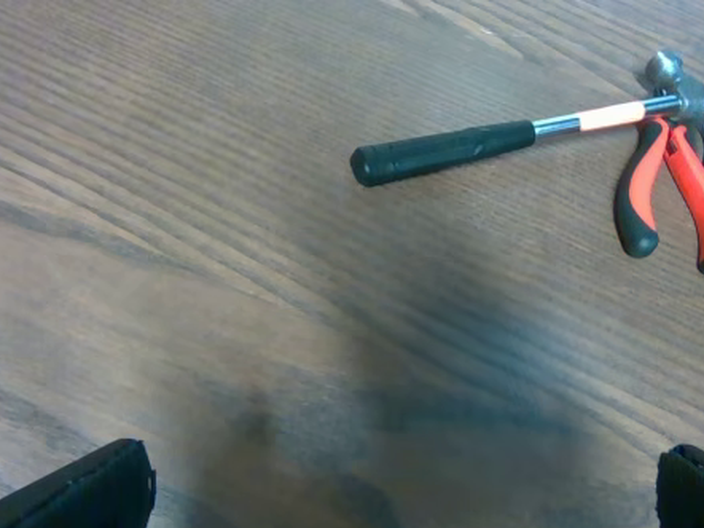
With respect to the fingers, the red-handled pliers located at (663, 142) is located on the right.
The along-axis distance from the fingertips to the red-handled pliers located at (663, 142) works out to 17.9 cm.
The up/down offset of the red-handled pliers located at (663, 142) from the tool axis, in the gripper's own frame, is 2.7 cm up.
